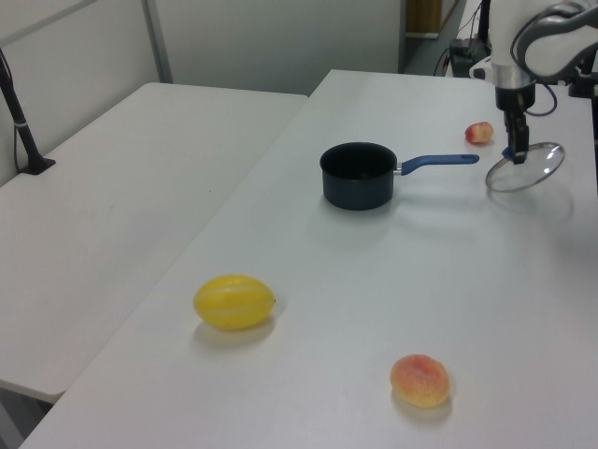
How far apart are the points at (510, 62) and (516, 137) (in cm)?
15.1
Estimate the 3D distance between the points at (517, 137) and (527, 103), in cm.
6.9
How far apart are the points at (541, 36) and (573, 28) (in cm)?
4.8
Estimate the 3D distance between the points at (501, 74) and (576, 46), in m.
0.188
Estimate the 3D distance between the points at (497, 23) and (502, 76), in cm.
10.2
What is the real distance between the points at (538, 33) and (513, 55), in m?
0.123
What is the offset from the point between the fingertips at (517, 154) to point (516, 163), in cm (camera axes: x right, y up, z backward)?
-1.2, -2.1, 2.7
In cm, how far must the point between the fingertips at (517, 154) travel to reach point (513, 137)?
7.5
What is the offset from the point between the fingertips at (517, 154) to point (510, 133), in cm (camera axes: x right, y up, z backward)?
-3.7, 3.7, 6.3
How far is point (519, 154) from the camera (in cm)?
118.6
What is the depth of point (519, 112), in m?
1.132
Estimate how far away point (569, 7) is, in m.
0.976
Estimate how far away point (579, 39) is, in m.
0.905
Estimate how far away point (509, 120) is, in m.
1.165
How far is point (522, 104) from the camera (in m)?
1.122
